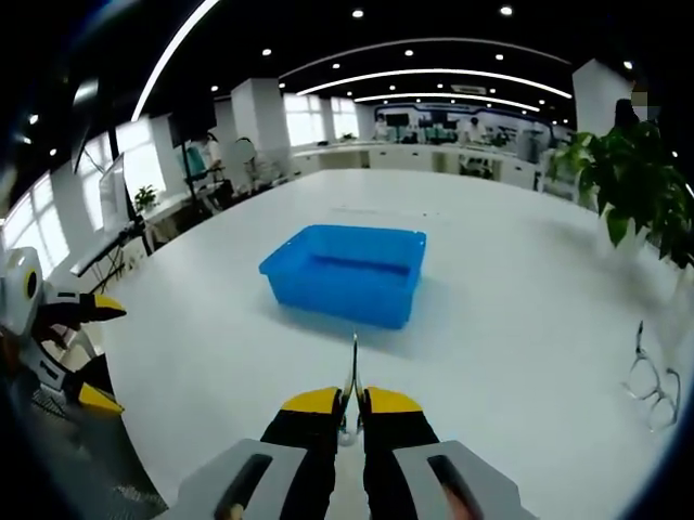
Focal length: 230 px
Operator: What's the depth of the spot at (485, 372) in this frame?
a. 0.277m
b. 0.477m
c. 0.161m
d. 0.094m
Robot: c. 0.161m
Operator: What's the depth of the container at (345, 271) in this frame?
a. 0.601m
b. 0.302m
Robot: b. 0.302m
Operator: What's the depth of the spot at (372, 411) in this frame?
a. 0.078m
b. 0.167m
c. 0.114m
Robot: a. 0.078m
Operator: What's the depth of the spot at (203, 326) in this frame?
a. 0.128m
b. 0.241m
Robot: b. 0.241m
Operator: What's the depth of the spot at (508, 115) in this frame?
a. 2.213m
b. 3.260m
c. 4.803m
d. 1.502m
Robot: b. 3.260m
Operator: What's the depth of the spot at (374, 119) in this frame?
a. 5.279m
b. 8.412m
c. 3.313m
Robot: a. 5.279m
